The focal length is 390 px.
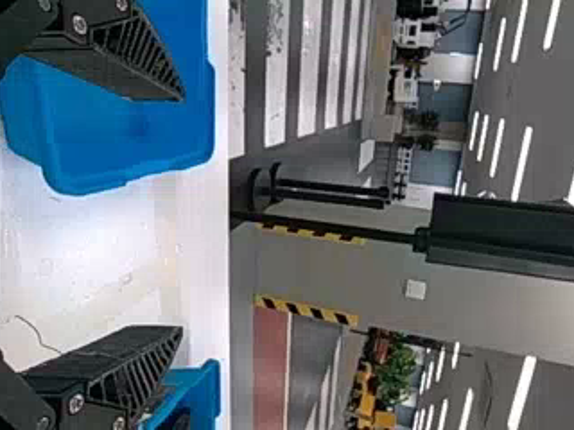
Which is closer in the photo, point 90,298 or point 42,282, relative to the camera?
point 42,282

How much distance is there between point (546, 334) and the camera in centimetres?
228.8

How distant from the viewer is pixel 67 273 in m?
0.424

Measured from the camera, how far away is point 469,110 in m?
9.961

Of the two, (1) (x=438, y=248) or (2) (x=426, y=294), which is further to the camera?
(2) (x=426, y=294)

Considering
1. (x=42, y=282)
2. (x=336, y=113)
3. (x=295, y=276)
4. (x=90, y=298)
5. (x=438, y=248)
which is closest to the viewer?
(x=42, y=282)

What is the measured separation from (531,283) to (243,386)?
2.194 metres

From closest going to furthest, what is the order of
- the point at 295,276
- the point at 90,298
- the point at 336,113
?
the point at 90,298 → the point at 295,276 → the point at 336,113

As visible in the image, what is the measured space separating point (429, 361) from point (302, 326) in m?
6.869

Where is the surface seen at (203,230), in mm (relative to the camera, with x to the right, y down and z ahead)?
(-137, 25, 661)

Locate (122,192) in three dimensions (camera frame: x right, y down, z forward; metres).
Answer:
(-0.193, -0.027, 0.479)

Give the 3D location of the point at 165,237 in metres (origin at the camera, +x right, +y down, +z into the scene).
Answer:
(-0.170, 0.032, 0.569)

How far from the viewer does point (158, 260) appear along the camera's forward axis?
0.562m

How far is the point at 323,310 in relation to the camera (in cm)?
279.3

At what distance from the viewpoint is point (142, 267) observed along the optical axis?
0.532 m

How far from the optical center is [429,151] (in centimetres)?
1068.4

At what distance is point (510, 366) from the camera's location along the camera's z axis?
4890 mm

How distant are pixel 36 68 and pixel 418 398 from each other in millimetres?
11216

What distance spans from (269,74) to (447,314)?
2.018m

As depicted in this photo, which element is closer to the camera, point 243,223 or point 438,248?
point 438,248

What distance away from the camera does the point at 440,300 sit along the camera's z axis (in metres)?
2.475

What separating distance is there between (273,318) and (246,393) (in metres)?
0.647

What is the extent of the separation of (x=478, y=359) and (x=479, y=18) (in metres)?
7.997
